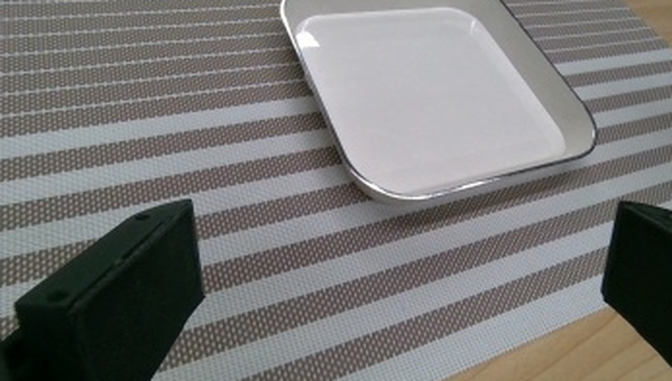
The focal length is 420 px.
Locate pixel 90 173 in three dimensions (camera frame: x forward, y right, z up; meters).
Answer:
(0.182, -0.102, 0.007)

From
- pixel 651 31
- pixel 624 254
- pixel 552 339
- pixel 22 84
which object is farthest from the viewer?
pixel 651 31

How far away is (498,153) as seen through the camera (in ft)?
0.740

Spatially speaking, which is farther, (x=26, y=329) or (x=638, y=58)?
(x=638, y=58)

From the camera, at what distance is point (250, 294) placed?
0.166m

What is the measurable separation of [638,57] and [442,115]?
0.192 metres

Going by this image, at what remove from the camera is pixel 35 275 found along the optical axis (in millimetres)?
157

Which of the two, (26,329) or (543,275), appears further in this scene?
(543,275)

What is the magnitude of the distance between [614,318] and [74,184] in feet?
0.801

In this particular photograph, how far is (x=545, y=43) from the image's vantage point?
0.951ft

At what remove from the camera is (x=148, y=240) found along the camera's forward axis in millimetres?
75

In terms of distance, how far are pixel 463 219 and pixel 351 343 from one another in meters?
0.081

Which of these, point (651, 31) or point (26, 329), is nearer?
point (26, 329)

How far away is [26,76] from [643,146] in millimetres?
341

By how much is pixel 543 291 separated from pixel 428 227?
60mm

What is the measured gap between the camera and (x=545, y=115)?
249mm

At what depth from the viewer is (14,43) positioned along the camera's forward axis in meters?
0.211

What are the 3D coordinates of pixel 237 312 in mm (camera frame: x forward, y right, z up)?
(162, -37, -46)

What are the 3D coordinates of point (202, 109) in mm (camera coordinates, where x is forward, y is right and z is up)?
(209, -64, 40)

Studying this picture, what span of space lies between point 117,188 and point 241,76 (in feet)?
0.277

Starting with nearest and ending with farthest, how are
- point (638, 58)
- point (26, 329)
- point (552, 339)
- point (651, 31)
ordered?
point (26, 329) < point (552, 339) < point (638, 58) < point (651, 31)

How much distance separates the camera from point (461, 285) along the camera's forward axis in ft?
0.598

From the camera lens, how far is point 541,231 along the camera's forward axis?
0.204 m
